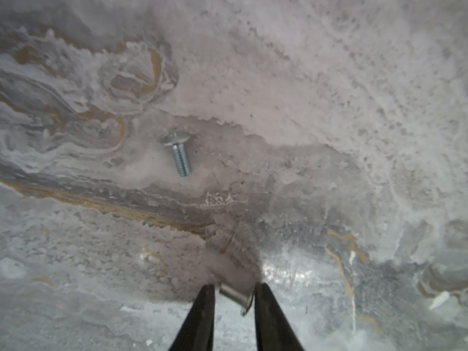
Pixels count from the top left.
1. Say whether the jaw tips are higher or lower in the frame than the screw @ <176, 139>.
lower
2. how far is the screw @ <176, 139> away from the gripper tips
around 71 mm
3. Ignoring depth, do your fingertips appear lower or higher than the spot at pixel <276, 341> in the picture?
higher
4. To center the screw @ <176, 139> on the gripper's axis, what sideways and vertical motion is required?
left by 23 mm / up by 66 mm
